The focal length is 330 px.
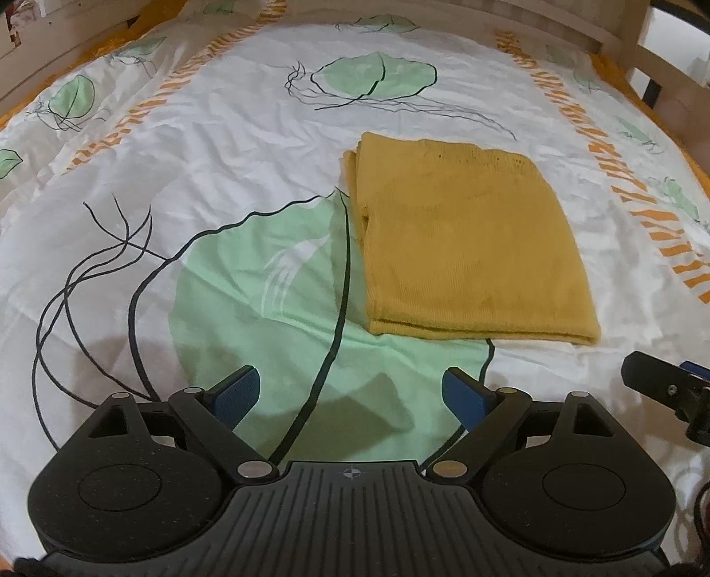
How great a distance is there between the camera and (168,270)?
0.662 feet

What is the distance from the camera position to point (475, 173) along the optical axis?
0.902ft

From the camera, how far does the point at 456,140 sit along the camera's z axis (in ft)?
1.18

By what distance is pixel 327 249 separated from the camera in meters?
0.24

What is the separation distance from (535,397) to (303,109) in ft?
1.41

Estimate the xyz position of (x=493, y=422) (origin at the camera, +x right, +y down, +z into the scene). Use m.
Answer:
(0.038, 0.033, 0.078)

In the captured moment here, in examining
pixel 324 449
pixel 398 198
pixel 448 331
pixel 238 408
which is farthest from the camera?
pixel 398 198

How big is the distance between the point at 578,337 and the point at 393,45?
73.5 cm

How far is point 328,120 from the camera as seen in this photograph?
38.4 cm

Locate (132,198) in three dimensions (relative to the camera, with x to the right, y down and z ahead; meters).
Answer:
(-0.202, -0.091, 0.245)

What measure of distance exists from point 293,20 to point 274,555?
3.878 ft

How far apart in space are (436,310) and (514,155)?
0.753 feet

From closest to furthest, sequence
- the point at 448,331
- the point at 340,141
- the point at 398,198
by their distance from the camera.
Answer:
the point at 448,331 → the point at 398,198 → the point at 340,141

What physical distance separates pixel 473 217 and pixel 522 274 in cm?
5.9

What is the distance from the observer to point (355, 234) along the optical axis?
0.845 feet

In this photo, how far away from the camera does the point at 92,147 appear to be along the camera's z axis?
34.9cm

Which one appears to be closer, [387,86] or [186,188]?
[186,188]

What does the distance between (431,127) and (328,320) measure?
31.2cm

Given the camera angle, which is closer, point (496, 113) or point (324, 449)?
point (324, 449)

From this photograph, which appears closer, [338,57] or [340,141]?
[340,141]

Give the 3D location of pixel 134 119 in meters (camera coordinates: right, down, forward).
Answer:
(-0.353, -0.289, 0.394)

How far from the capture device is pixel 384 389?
18.2 centimetres

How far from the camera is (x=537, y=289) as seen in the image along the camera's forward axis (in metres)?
0.21
